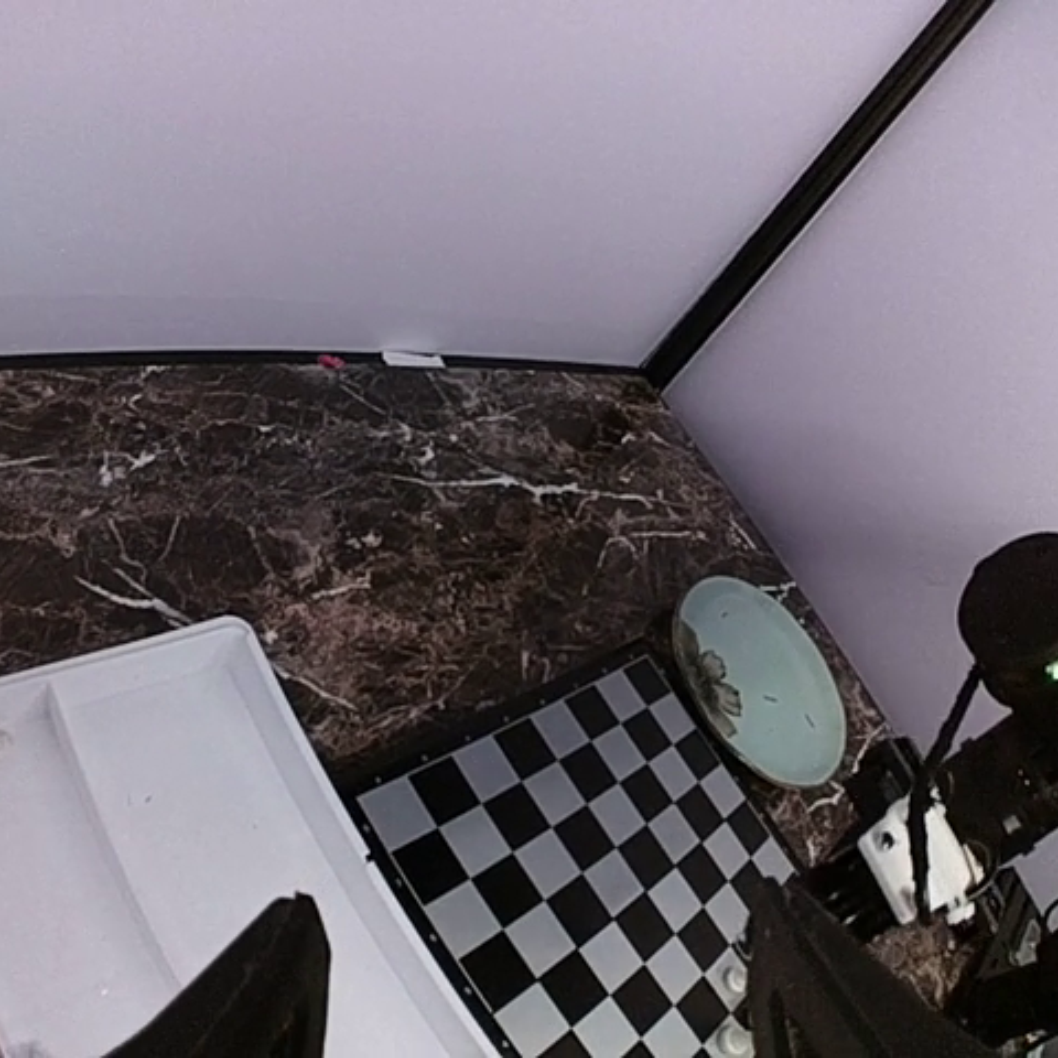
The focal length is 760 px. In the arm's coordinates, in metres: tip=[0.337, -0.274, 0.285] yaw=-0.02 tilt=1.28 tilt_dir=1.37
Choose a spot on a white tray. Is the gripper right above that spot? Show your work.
White tray: pixel (139, 799)
Where the gripper would land: (213, 1049)
Gap right in the picture ~ -0.055 m
Gap up in the picture ~ 0.107 m
Picture right, in the arm's axes = (cos(yaw), sin(yaw)) = (cos(-0.02), sin(-0.02)) = (1.000, -0.020)
Picture up, in the arm's axes = (-sin(yaw), cos(yaw)) = (0.020, 1.000)
Move = gap right * picture right + gap up * picture up = -0.055 * (1.000, -0.020) + 0.107 * (0.020, 1.000) = (-0.053, 0.108) m
Goal = tip + move = (0.337, -0.274) + (-0.053, 0.108) = (0.284, -0.166) m
Distance to move = sqrt((-0.053)**2 + 0.108**2) = 0.120 m
Lined up (within 0.02 m)? 0.120 >= 0.02, so no
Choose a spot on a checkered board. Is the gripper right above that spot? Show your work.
Checkered board: pixel (571, 858)
Where the gripper would land: (213, 1049)
Gap right in the picture ~ 0.174 m
Gap up in the picture ~ 0.131 m
Picture right, in the arm's axes = (cos(yaw), sin(yaw)) = (cos(-0.02), sin(-0.02)) = (1.000, -0.020)
Picture up, in the arm's axes = (-sin(yaw), cos(yaw)) = (0.020, 1.000)
Move = gap right * picture right + gap up * picture up = 0.174 * (1.000, -0.020) + 0.131 * (0.020, 1.000) = (0.177, 0.128) m
Goal = tip + move = (0.337, -0.274) + (0.177, 0.128) = (0.514, -0.146) m
Distance to move = sqrt(0.177**2 + 0.128**2) = 0.218 m
Lined up (within 0.02 m)? 0.218 >= 0.02, so no
